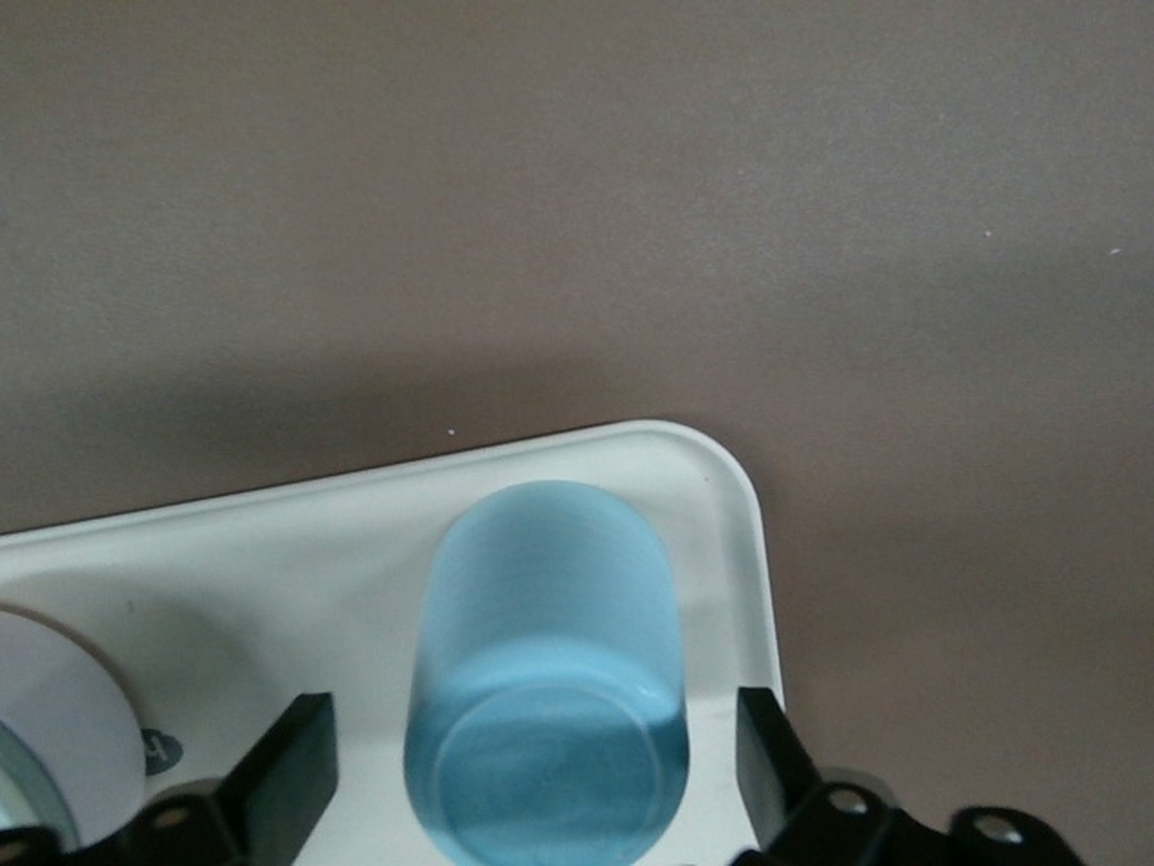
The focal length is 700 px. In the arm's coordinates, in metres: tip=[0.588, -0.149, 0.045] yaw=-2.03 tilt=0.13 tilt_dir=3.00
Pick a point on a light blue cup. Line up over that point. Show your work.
Light blue cup: pixel (547, 677)
Where the gripper would land: (538, 705)
Offset right in the picture ≈ 0.003 m
Offset up in the picture ≈ 0.026 m
Picture right, in the arm's axes = (cos(yaw), sin(yaw)) = (cos(-2.03), sin(-2.03)) = (-0.443, -0.896)
Picture up, in the arm's axes = (-sin(yaw), cos(yaw)) = (0.896, -0.443)
Move = offset right × picture right + offset up × picture up = 0.003 × (-0.443, -0.896) + 0.026 × (0.896, -0.443) = (0.022, -0.014) m
New position = tip + move = (0.588, -0.149) + (0.022, -0.014) = (0.610, -0.163) m
Distance to move = √(0.022² + (-0.014)²) = 0.026 m
Lined up before moving (within 0.02 m)? 0.026 ≥ 0.02, so no
